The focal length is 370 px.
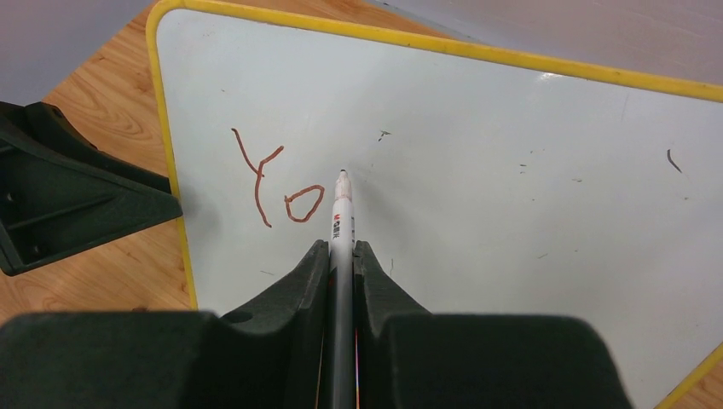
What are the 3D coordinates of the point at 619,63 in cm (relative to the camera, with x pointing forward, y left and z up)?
(42.8, -30.8, 16.4)

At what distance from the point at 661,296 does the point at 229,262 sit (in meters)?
0.268

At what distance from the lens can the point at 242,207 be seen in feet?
0.790

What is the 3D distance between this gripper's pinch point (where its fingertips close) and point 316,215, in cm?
8.3

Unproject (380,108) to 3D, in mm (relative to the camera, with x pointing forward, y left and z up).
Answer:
(185, -11, 47)

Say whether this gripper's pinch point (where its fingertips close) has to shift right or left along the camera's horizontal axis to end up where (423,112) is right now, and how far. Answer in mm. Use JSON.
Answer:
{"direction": "right", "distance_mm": 38}

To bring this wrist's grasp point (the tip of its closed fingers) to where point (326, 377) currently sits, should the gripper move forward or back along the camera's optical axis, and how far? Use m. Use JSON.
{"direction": "back", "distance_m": 0.055}

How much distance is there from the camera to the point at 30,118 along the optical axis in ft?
0.782

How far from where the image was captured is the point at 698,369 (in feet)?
0.691

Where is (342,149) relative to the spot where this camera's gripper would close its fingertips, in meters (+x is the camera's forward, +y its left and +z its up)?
(0.052, 0.003, 0.049)

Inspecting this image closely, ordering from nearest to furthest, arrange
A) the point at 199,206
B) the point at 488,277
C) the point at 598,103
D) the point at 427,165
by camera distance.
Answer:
1. the point at 598,103
2. the point at 427,165
3. the point at 488,277
4. the point at 199,206

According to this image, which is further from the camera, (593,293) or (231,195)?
(231,195)

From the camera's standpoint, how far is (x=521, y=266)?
20.8cm

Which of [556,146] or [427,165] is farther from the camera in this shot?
[427,165]

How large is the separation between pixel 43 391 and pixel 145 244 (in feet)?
1.390

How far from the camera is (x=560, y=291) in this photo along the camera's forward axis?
0.210 m

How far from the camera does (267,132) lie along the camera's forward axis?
208mm

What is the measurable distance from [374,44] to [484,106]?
0.194ft

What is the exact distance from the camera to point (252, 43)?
185 mm

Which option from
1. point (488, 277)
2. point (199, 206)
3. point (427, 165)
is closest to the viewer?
point (427, 165)

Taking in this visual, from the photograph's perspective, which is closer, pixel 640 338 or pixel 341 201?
pixel 341 201

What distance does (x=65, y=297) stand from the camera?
1.247 ft

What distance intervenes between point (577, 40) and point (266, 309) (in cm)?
50.2

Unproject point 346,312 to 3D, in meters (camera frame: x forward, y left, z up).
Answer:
(0.110, 0.003, -0.033)

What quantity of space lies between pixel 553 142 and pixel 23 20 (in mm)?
630

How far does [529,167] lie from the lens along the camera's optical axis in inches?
7.07

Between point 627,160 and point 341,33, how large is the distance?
0.473 feet
